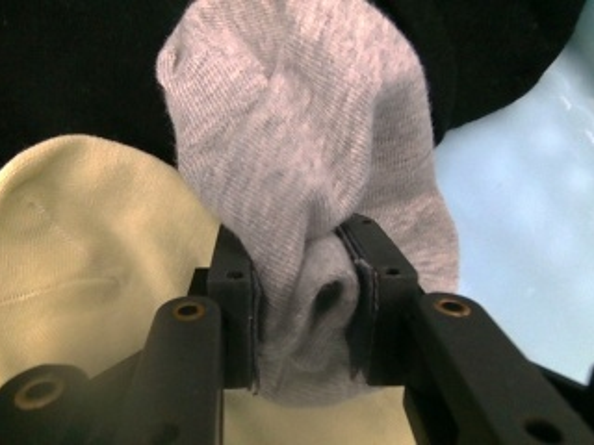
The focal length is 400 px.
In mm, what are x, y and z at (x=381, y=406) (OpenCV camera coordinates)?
(23, 51, 113)

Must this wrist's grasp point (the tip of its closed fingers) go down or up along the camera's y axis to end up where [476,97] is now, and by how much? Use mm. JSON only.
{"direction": "up", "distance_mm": 41}

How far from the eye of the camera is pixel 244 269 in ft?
0.256

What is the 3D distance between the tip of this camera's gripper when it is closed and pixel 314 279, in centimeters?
3.1

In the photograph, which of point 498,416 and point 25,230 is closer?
point 498,416

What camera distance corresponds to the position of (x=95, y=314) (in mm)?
108

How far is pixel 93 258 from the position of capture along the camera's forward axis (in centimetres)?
11.0

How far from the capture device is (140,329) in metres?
0.114

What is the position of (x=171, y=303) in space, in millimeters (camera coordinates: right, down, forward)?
(-22, 14, 70)

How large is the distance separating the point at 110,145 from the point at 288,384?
0.078 meters

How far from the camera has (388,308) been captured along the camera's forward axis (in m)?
0.076

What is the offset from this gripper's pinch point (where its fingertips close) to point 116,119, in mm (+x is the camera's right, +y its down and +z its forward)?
(-52, -37, 2)

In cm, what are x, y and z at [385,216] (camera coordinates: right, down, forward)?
(2.1, -0.2, 10.0)

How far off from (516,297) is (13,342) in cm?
14.3

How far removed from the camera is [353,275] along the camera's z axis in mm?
82

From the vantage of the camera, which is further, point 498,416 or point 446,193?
point 446,193

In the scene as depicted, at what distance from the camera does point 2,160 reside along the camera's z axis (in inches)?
4.23

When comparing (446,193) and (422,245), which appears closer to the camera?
(422,245)

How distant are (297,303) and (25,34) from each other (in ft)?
0.362

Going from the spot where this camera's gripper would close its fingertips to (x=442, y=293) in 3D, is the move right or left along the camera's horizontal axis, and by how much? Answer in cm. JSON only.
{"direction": "right", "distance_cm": 2.8}

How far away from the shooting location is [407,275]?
0.076 m

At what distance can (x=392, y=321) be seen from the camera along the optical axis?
0.077 meters

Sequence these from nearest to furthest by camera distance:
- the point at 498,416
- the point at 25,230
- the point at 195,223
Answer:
the point at 498,416 → the point at 25,230 → the point at 195,223

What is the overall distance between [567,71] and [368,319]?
4.19 inches

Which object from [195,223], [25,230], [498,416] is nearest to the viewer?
[498,416]

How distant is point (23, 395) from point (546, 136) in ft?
0.483

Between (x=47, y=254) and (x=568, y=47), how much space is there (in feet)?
0.529
